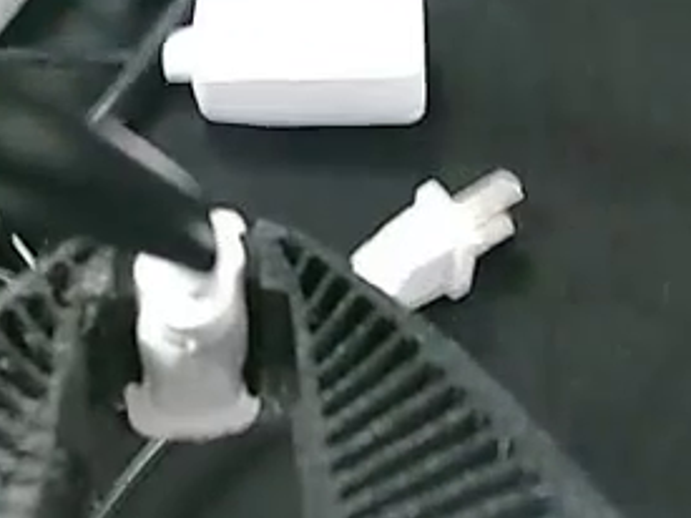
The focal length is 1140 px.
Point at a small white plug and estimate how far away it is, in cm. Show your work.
Position in the image: (420, 260)
Opposite edges: (413, 201), (475, 263)
Apparent size = √((475 − 413)² + (263 − 201)²) = 88 px
Real size ≈ 1.6 cm
Depth = focal length × real size / apparent size = 1140 × 1.6 / 88 = 20.7 cm
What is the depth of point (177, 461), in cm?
20.9
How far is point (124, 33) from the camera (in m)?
0.26
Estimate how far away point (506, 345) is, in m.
0.22
